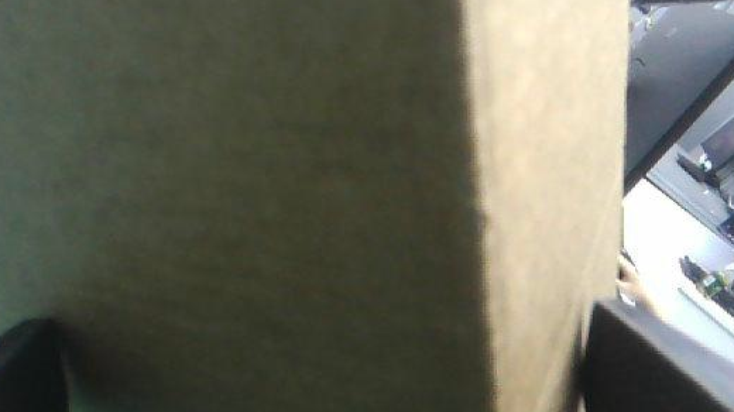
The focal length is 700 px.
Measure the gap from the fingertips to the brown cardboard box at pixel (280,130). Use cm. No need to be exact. 6 cm
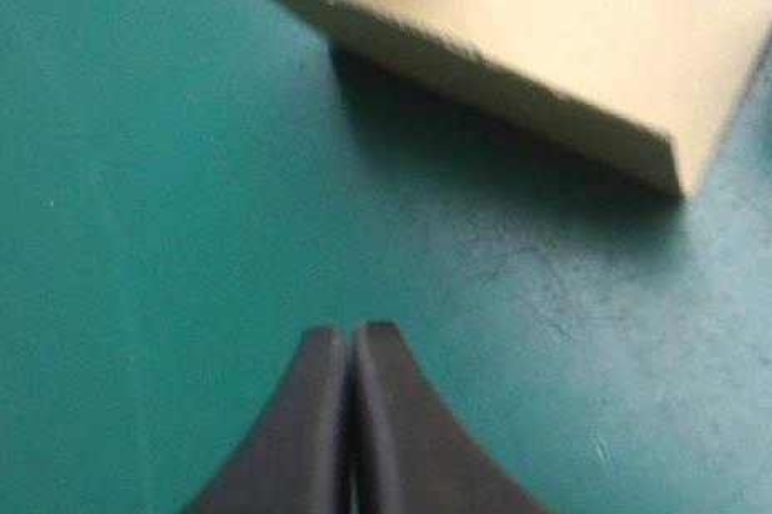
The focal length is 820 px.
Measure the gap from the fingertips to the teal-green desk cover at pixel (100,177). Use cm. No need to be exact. 33 cm
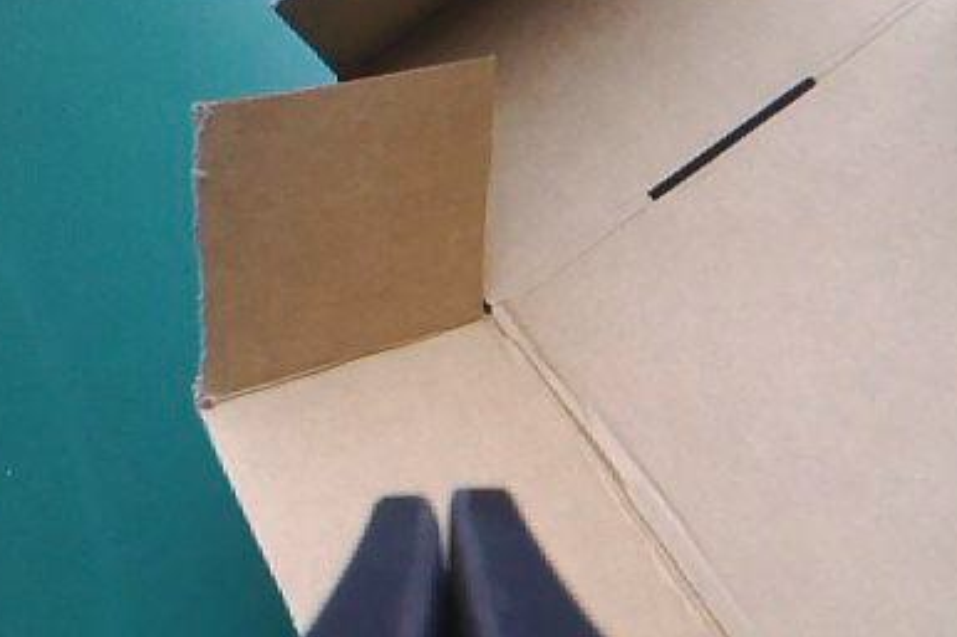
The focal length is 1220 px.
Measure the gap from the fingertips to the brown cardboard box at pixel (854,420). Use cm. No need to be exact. 24 cm
